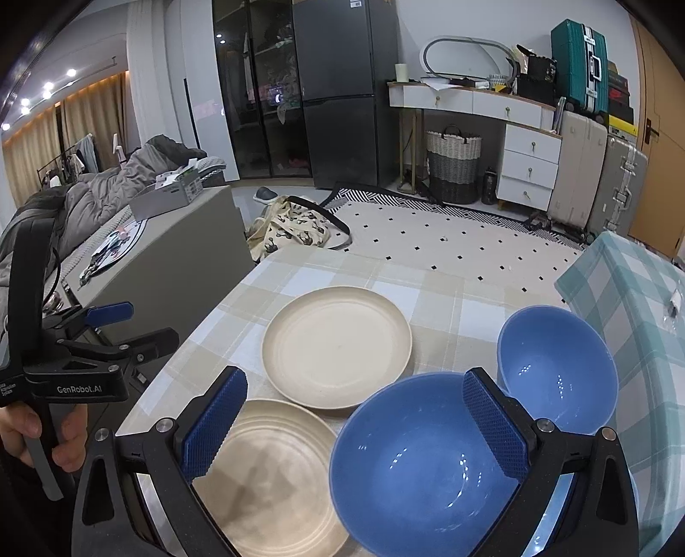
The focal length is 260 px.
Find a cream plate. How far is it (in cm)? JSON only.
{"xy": [336, 345], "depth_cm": 35.3}
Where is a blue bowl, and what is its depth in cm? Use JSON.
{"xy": [557, 366], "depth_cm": 24.9}
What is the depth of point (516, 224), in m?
1.272
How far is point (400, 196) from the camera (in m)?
1.543
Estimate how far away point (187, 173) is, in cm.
47.9
